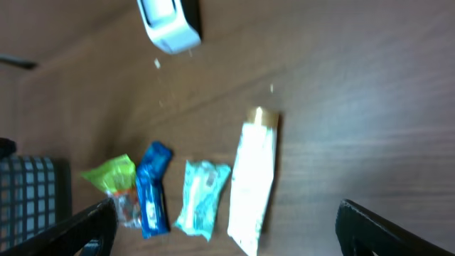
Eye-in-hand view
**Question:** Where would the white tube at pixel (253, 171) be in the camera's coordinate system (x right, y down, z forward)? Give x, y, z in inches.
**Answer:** [1.6, 2.5, 12.9]

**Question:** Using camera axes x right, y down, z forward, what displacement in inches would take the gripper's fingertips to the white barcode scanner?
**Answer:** [-3.8, -9.0, 11.9]

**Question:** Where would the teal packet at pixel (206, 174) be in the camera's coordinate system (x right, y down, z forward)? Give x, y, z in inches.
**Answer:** [-1.2, 3.1, 14.9]

